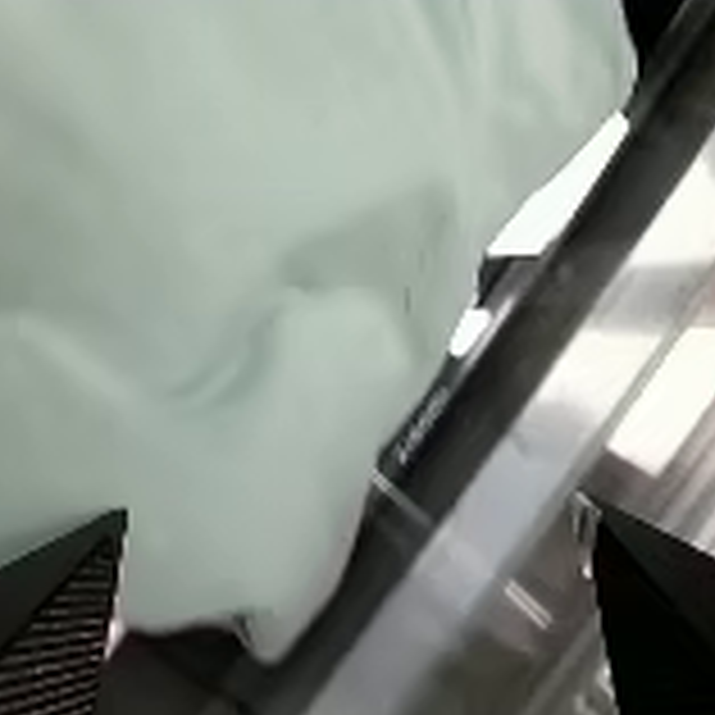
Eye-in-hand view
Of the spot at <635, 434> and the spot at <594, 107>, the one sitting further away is the spot at <635, 434>.
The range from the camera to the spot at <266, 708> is 14 inches.
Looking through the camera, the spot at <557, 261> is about 13 inches away.
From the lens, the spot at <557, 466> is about 14 inches away.
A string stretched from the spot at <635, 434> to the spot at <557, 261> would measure 3 inches.
